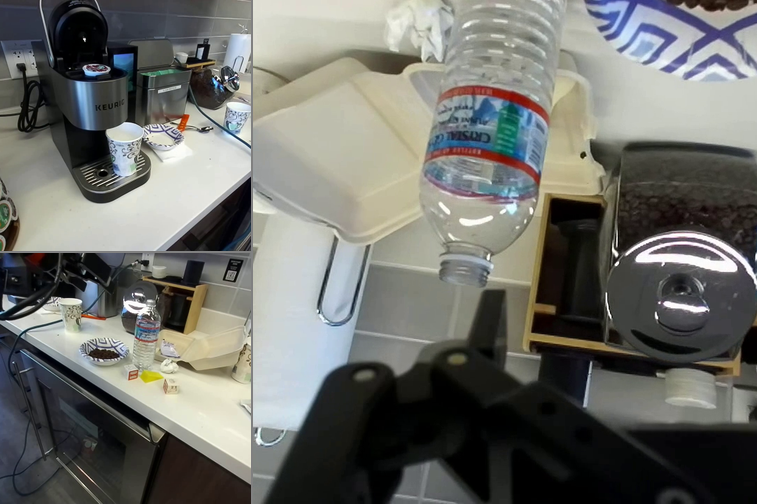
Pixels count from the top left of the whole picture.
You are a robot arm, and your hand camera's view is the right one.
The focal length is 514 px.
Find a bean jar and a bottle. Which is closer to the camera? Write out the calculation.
Bean jar: pixel (690, 188), depth: about 44.0 cm
Bottle: pixel (493, 140), depth: about 25.4 cm
Compare the depths: 25.4 < 44.0
Closer to the camera: bottle
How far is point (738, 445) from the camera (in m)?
0.091
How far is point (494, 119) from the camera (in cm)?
25.7
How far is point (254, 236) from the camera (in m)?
0.755
